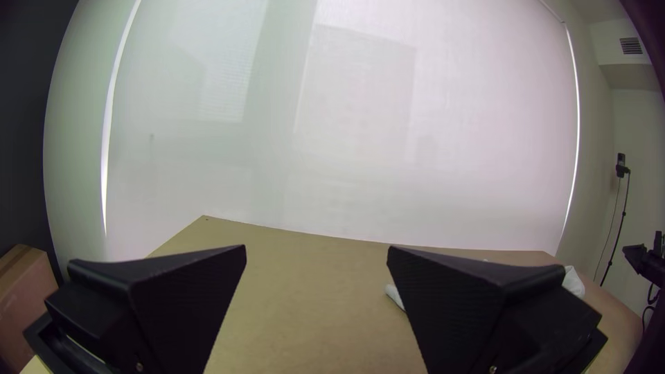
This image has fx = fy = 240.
<question>Could you estimate how far pixel x=222, y=149 is from the camera?</question>
<answer>Around 54.3 cm.</answer>
<question>Is pixel x=364, y=288 or pixel x=492, y=120 the nearer one?</question>
<answer>Pretty sure it's pixel x=364, y=288.</answer>
<question>Compute the norm of the vector from pixel x=492, y=120 to pixel x=321, y=248.</question>
<answer>Close to 61.7 cm.</answer>
